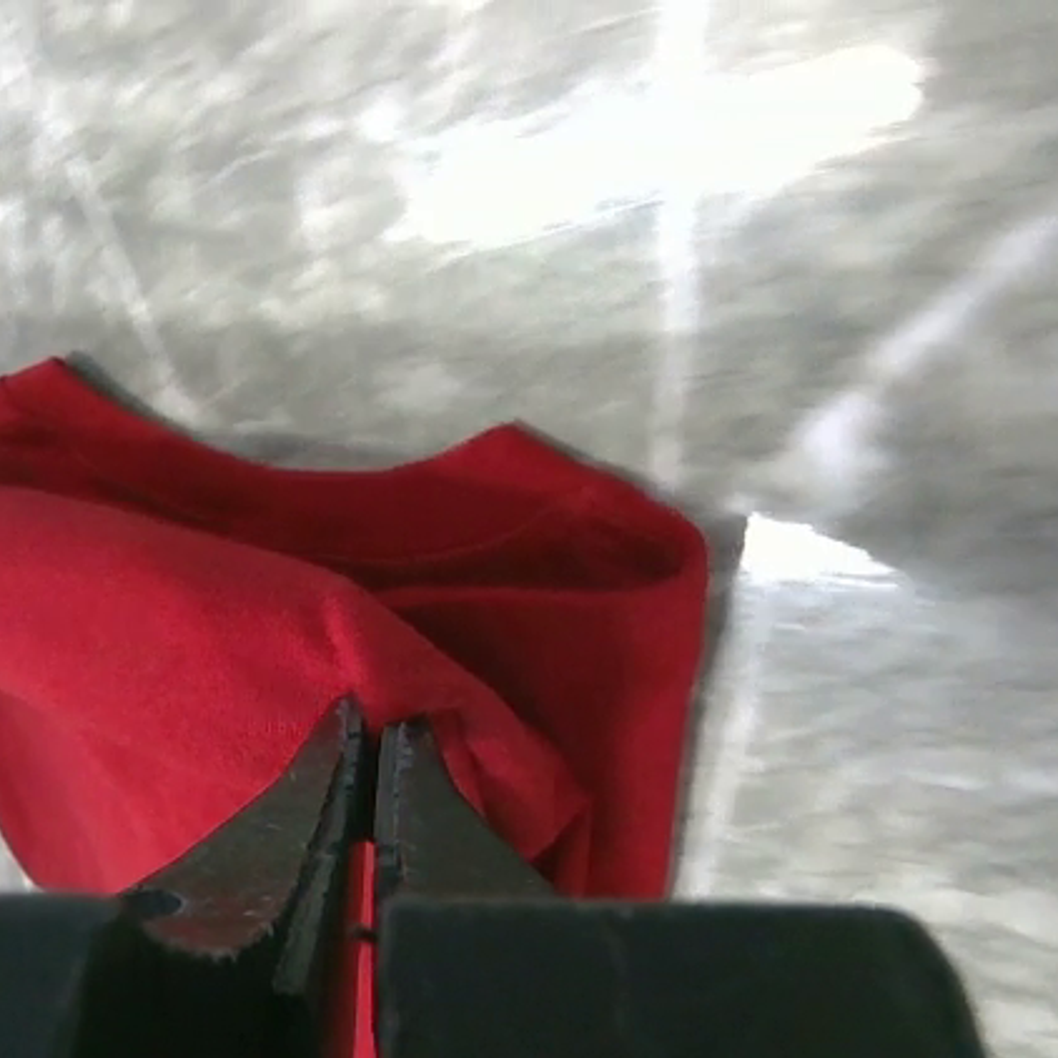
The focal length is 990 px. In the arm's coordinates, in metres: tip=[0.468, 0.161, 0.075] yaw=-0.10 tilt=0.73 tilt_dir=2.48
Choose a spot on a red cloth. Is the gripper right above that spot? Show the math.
Red cloth: pixel (146, 607)
Where the gripper would land: (542, 597)
Error right in the picture ~ -0.055 m
Error up in the picture ~ -0.001 m
Picture right, in the arm's axes = (cos(yaw), sin(yaw)) = (cos(-0.10), sin(-0.10)) = (0.995, -0.100)
Picture up, in the arm's axes = (-sin(yaw), cos(yaw)) = (0.100, 0.995)
Move = error right * picture right + error up * picture up = -0.055 * (0.995, -0.100) + (-0.001) * (0.100, 0.995) = (-0.055, 0.005) m
New position = tip + move = (0.468, 0.161) + (-0.055, 0.005) = (0.413, 0.166) m
Length of the move = sqrt((-0.055)**2 + 0.005**2) = 0.055 m
Lined up (within 0.02 m)? 0.055 >= 0.02, so no
